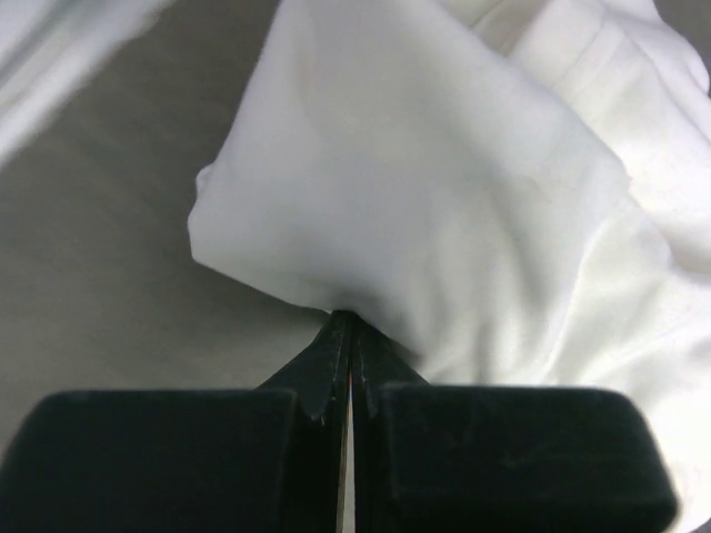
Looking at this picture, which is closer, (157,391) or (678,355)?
(157,391)

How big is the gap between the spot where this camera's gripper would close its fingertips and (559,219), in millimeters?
82

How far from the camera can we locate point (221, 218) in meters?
0.128

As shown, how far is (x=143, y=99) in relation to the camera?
0.376ft

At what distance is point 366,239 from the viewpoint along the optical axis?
13.9 centimetres

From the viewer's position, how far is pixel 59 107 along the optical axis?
11.2 centimetres

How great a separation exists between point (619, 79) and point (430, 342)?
12.0 cm

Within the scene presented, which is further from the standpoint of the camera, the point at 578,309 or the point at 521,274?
the point at 578,309

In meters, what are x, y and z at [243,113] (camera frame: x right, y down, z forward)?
(-0.032, -0.044, 0.124)

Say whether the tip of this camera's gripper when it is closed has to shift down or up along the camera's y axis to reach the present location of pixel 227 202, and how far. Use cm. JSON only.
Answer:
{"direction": "up", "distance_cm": 3.6}

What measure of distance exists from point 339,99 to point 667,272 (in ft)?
0.514

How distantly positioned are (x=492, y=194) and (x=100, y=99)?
0.395 feet

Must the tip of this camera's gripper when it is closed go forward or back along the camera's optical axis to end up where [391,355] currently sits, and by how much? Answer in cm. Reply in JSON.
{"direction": "back", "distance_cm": 4.9}

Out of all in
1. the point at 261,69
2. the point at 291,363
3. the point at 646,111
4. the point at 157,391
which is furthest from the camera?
the point at 646,111

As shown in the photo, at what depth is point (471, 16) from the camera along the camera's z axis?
0.136m

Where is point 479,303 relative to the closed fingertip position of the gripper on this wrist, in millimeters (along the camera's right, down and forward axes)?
(45, -5, 3)

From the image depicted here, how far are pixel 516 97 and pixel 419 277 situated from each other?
6.7 centimetres

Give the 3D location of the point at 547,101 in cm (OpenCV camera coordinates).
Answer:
(6.4, -5.6, 14.6)

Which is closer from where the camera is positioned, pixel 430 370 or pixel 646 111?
pixel 430 370

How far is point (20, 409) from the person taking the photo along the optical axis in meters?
0.136

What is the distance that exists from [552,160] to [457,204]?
0.038m

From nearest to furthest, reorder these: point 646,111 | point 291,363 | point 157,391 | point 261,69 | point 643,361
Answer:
point 157,391
point 291,363
point 261,69
point 646,111
point 643,361

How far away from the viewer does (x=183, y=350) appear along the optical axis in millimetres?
142

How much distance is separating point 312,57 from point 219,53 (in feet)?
0.089

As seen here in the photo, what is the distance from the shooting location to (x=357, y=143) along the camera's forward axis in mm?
136

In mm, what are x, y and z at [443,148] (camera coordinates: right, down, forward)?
(29, -40, 144)

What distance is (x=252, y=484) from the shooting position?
0.100 ft
